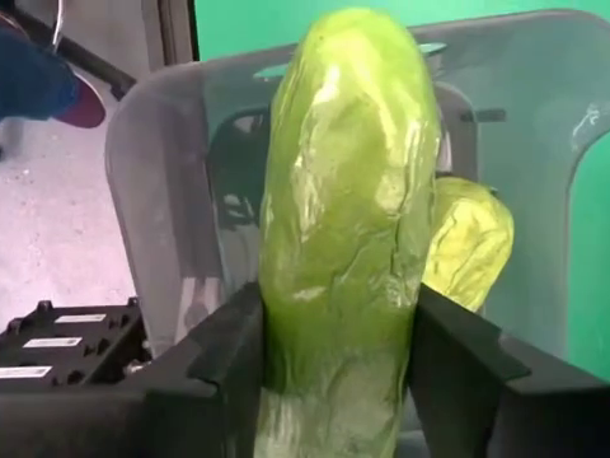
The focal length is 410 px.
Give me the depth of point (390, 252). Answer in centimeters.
Around 8.0 centimeters
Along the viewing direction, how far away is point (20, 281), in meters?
Around 1.047 meters
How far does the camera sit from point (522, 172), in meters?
Around 0.199 meters
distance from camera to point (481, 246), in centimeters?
Around 15.4 centimeters
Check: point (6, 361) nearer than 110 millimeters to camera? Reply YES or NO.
NO
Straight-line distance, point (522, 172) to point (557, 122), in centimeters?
Around 2.6 centimeters
